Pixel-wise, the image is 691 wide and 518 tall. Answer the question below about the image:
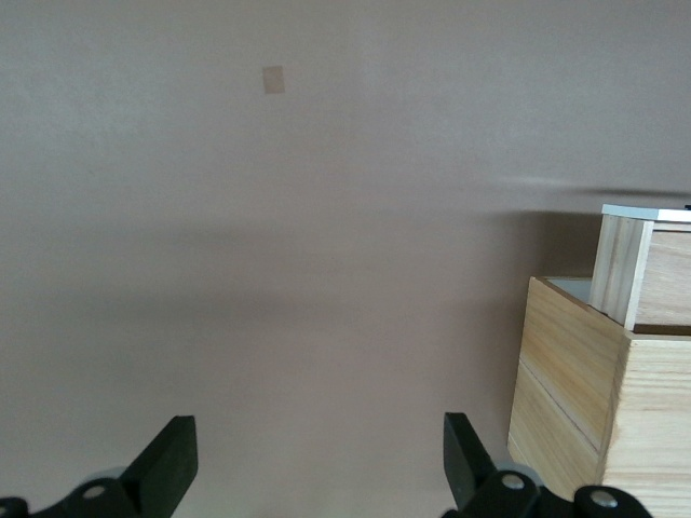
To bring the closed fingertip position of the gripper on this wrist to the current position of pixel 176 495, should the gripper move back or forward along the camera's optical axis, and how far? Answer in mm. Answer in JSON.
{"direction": "back", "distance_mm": 32}

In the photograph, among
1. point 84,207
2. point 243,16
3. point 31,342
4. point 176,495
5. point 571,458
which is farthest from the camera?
point 31,342

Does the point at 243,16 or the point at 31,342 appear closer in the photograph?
the point at 243,16

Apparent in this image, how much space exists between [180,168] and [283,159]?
127 mm

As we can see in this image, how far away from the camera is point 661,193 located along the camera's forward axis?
50.9cm

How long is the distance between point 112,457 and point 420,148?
0.616 metres

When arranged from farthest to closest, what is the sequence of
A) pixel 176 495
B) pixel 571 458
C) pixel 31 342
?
pixel 31 342 > pixel 571 458 > pixel 176 495

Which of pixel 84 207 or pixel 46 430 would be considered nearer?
pixel 84 207

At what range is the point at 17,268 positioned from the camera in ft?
1.780

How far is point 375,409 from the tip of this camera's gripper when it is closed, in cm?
44.7

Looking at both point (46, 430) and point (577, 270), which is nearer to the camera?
point (577, 270)

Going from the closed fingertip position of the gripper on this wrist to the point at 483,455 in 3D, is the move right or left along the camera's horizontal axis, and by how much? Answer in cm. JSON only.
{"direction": "right", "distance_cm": 4.8}

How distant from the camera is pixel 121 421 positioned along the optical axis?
595 millimetres

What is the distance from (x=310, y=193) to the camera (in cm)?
51.5

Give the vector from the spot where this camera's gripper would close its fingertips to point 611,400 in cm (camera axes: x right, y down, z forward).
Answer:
(23.7, 5.6, 19.3)

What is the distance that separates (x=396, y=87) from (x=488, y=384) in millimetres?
405

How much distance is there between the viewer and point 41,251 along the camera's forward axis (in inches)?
21.14

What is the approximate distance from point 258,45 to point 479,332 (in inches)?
17.60

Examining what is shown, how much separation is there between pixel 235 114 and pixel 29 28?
0.248 metres

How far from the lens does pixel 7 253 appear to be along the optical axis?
53.8cm

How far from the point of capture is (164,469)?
0.404ft

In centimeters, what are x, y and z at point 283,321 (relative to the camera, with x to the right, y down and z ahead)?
(-8.7, 7.6, 55.5)

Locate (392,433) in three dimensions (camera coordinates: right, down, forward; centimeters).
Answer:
(6.2, 24.2, 59.4)

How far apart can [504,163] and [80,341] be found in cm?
60.3

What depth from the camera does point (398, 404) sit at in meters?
0.583

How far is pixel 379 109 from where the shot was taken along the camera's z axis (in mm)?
490

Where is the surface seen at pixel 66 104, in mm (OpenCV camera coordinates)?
(-336, -190, 493)
